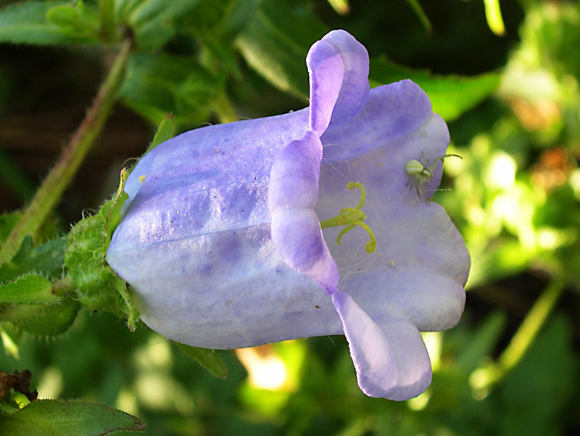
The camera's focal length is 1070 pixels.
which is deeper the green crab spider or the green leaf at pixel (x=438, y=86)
The green leaf is the more distant one.
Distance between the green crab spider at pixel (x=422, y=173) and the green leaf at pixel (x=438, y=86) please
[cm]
Best guess: 4.1 cm.
